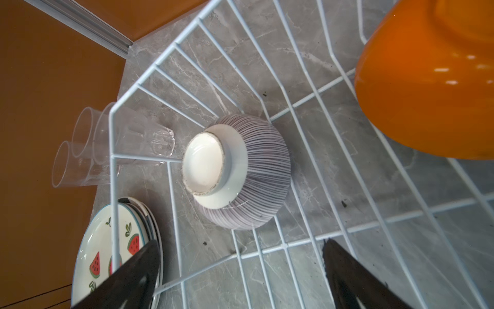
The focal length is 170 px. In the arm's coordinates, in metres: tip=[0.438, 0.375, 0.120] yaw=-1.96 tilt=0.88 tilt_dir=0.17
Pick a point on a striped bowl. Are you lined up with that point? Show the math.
Striped bowl: at (256, 204)
Where the gripper would land if it went straight down: (292, 224)
Offset right in the image ≈ -0.011 m
Offset up in the image ≈ 0.021 m
Image right, in the arm's axes = (cos(yaw), sin(yaw)) = (cos(-1.96), sin(-1.96)) = (-0.379, -0.925)
Image up, in the arm's axes = (-sin(yaw), cos(yaw)) = (0.925, -0.379)
Move = offset right × image right + offset up × image up = -0.011 × (-0.379, -0.925) + 0.021 × (0.925, -0.379) = (0.024, 0.002) m
Target = tip + move = (0.438, 0.375) + (0.024, 0.002) = (0.462, 0.377) m
Length of the move = √(0.024² + 0.002²) = 0.024 m
Lined up (within 0.02 m)? 0.024 ≥ 0.02, so no
